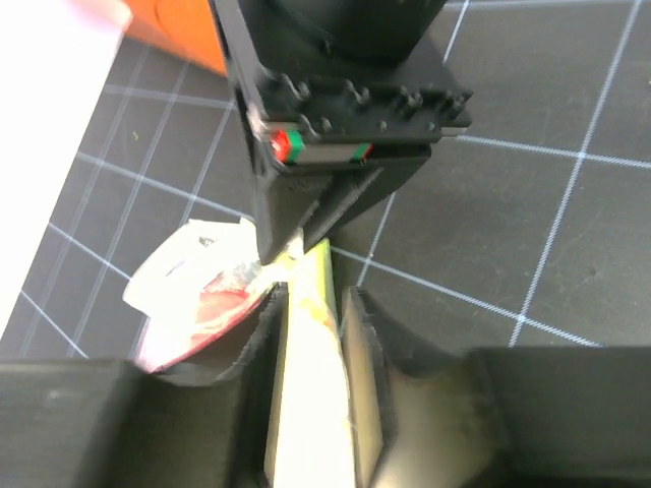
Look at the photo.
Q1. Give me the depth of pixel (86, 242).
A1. 0.504 m from the camera.

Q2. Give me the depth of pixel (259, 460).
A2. 0.075 m from the camera.

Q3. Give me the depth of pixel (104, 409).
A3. 0.032 m from the camera.

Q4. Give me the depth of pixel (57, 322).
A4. 0.496 m from the camera.

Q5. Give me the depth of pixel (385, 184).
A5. 0.149 m from the camera.

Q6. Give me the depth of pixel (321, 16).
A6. 0.107 m from the camera.

